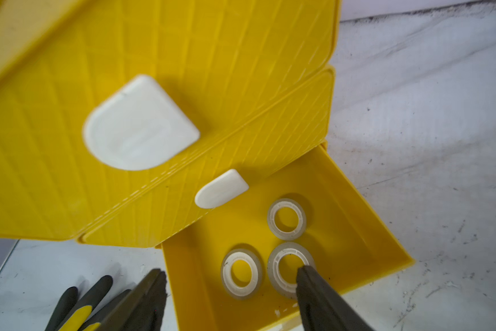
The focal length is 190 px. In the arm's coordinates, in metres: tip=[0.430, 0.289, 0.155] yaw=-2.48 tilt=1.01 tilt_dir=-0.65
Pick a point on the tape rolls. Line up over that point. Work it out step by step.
Tape rolls: pixel (287, 234)
Spot straight below the gripper: (274, 278)
Offset right in the image ≈ 0.017 m
Offset up in the image ≈ 0.039 m
Image right, in the arm's axes = (cos(yaw), sin(yaw)) = (cos(-2.48), sin(-2.48)) = (-0.789, -0.614)
Image up, in the arm's axes = (-sin(yaw), cos(yaw)) = (0.614, -0.789)
Move = offset right × image right + offset up × image up = 0.017 × (-0.789, -0.614) + 0.039 × (0.614, -0.789) = (0.011, -0.041) m
New position = tip + move = (0.430, 0.289) + (0.011, -0.041) = (0.441, 0.248) m
Distance to move = √(0.011² + (-0.041)²) = 0.042 m
Lined up before moving (within 0.02 m)? 0.042 ≥ 0.02, so no
